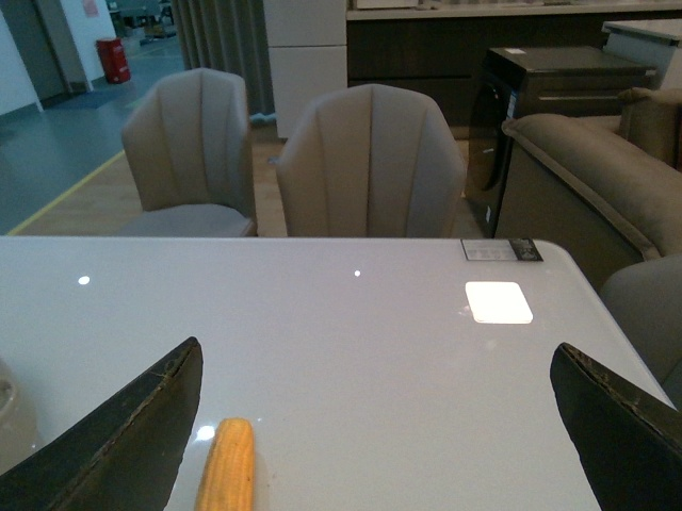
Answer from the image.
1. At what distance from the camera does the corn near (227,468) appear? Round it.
0.38 m
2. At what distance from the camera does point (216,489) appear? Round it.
0.36 m
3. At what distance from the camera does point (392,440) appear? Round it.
0.46 m
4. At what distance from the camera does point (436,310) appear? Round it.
0.66 m
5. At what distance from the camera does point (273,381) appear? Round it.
0.53 m
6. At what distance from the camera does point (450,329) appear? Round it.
0.62 m
